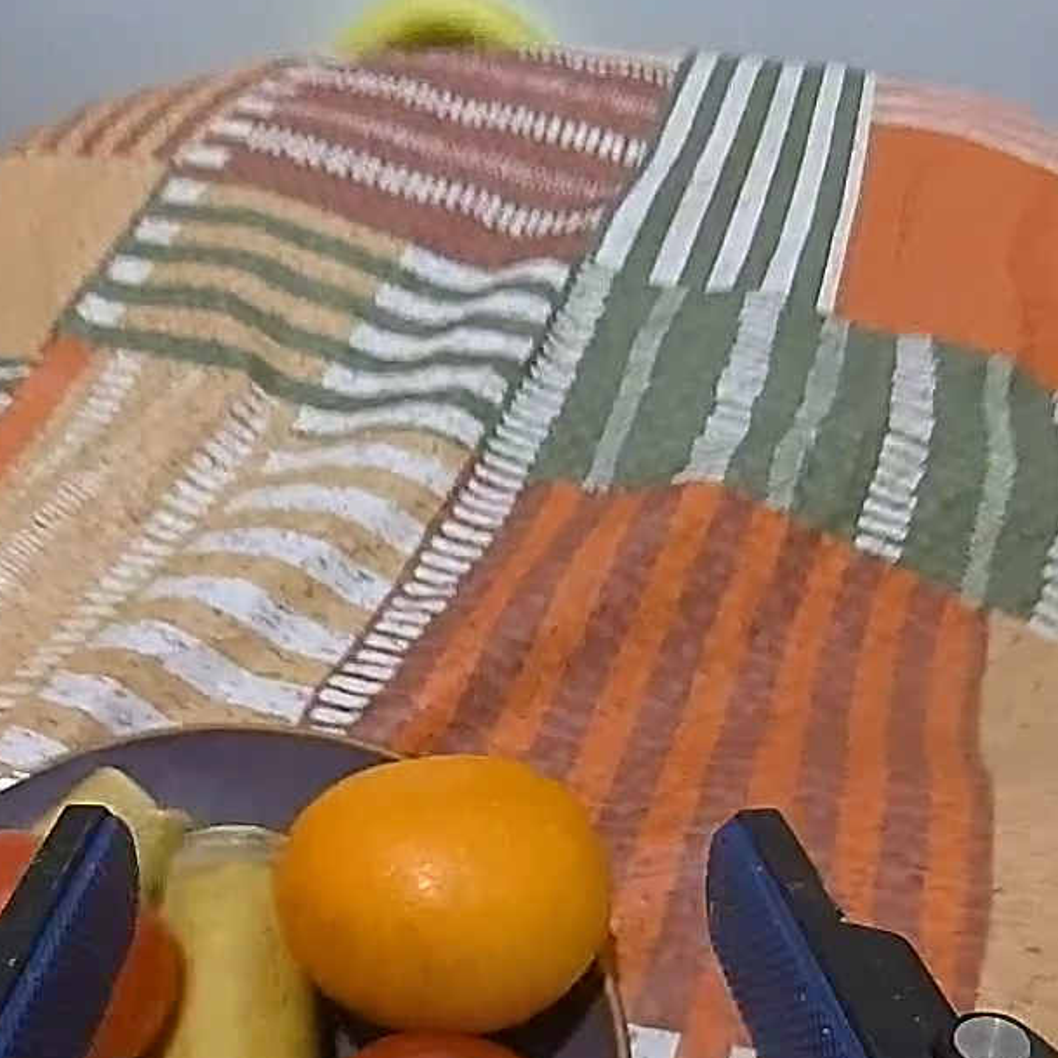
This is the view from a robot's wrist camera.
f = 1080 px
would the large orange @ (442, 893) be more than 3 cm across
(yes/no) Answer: Yes.
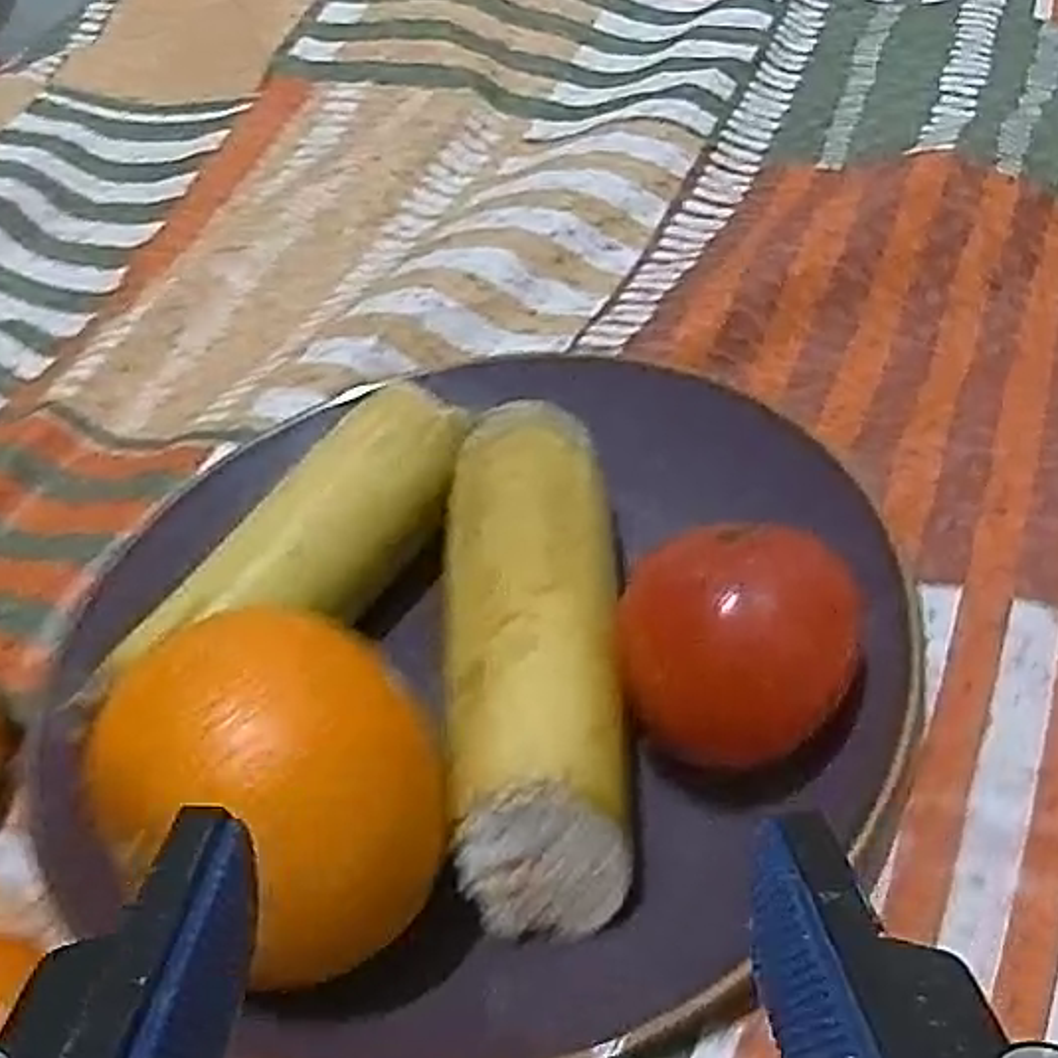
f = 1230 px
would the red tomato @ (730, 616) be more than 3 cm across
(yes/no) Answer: Yes.
